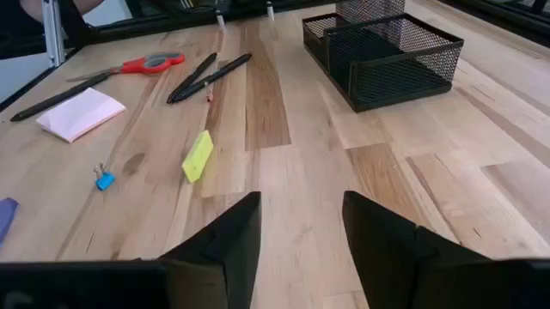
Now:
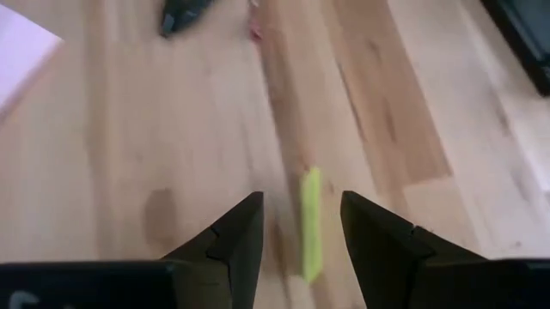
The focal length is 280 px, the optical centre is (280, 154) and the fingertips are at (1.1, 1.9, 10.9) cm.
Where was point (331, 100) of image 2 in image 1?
[236, 120]
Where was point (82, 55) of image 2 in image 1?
[131, 112]
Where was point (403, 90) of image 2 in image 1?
[276, 114]
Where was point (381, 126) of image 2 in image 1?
[258, 127]
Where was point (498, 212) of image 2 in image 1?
[312, 158]
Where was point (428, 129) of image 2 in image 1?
[284, 127]
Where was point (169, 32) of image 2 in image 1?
[171, 102]
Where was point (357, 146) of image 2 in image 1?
[242, 135]
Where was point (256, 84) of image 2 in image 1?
[203, 116]
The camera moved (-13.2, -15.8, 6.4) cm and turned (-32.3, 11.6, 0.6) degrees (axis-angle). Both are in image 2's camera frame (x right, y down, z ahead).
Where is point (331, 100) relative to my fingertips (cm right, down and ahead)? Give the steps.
Same point in image 1: (236, 120)
Lens distortion: small
Corrected for the turn = (236, 120) rotated by (32.3, -11.6, -0.6) degrees = (149, -84)
Shift in y = -84 - 100 = -184 px
Pixels from centre = -84 - 154 = -238 px
Depth = (focal length * move down - pixels from centre * move ahead) / shift = (280 * (-15.8) - (-238) * 6.4) / (-184) = (-4424 - (-1523.2)) / (-184) = -2900.8 / (-184) = 15.8 cm
Right of the camera = (x - centre x) * depth / focal length = (331 - 280) * 15.8 / 280 = 2.9 cm
Down from the camera = (y - centre y) * depth / focal length = (100 - 154) * 15.8 / 280 = -3.0 cm
Offset = (right, down, depth) - fingertips = (2.9, -3.0, 15.8) - (1.1, 1.9, 10.9) = (1.8, -4.9, 4.9) cm
Between the fingers? no
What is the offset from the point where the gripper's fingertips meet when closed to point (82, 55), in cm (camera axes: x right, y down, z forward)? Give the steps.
Same point in image 1: (131, 112)
Lens distortion: small
Corrected for the turn = (131, 112) rotated by (32.3, -11.6, -0.6) degrees = (-27, -115)
Shift in y = -115 - 55 = -170 px
Pixels from centre = -115 - 154 = -269 px
Depth = (focal length * move down - pixels from centre * move ahead) / shift = (280 * (-15.8) - (-269) * 6.4) / (-170) = (-4424 - (-1721.6)) / (-170) = -2702.4 / (-170) = 15.9 cm
Right of the camera ≈ -11.4 cm
Down from the camera ≈ -5.7 cm
Offset = (right, down, depth) - fingertips = (-11.4, -5.7, 15.9) - (1.1, 1.9, 10.9) = (-12.5, -7.6, 5.0) cm
Between the fingers? no
